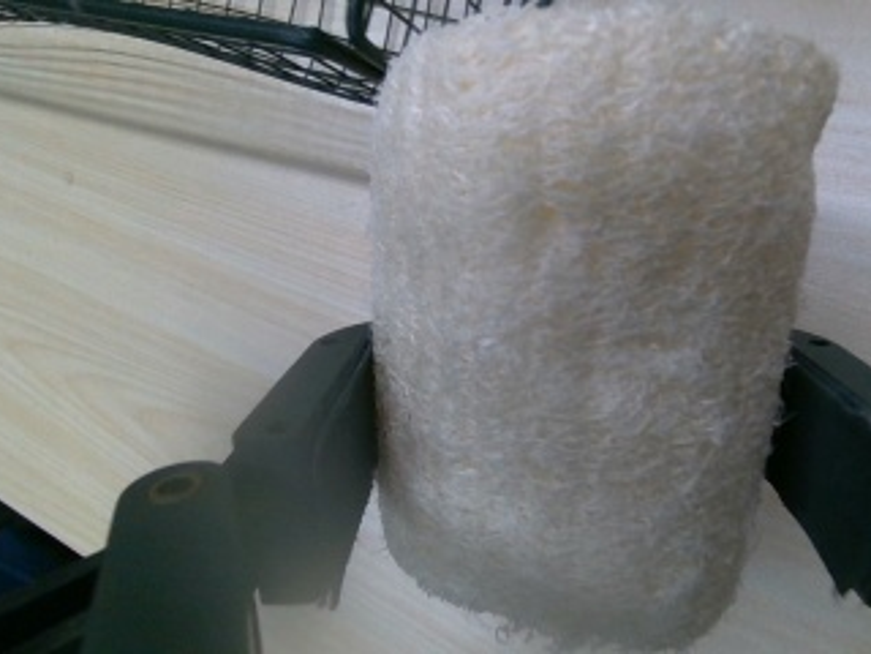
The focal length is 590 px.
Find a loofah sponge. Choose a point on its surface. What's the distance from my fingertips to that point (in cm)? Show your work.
Where the fingertips would meet: pixel (560, 361), depth ≈ 11.2 cm
Loofah sponge: pixel (597, 129), depth ≈ 6.0 cm
Forward = object depth - fingertip depth = 6.0 - 11.2 = -5.2 cm
Right of the fingertips ≈ 0.0 cm
Down from the fingertips ≈ -2.6 cm
Straight-line distance = √(forward² + right² + down²) = √((-5.2)² + 0.0² + (-2.6)²) = 5.8 cm
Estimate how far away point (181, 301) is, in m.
0.218
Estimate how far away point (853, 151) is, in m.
0.138
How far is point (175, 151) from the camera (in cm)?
21.3
